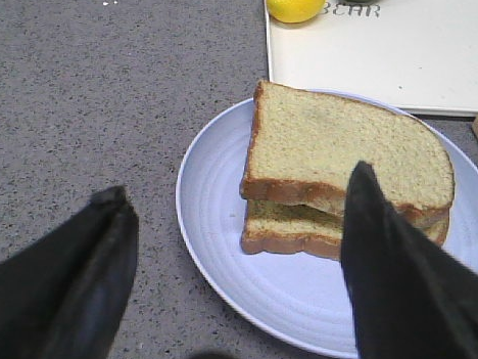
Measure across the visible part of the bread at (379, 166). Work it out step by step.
Physical size ~ 14.2 cm
Endpoints: (250, 140), (454, 182)
Size in the image = sqrt((454 - 250)**2 + (182 - 140)**2) = 208 px
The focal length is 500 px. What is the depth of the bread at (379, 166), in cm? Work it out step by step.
Distance = focal length * physical size / size in the image = 500 * 14.2 / 208 = 34.1 cm
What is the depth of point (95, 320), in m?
0.09
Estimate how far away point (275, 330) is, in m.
0.27
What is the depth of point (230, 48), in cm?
52.3
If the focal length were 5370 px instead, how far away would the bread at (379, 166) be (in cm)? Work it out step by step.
Distance = focal length * physical size / size in the image = 5370 * 14.2 / 208 = 366.6 cm
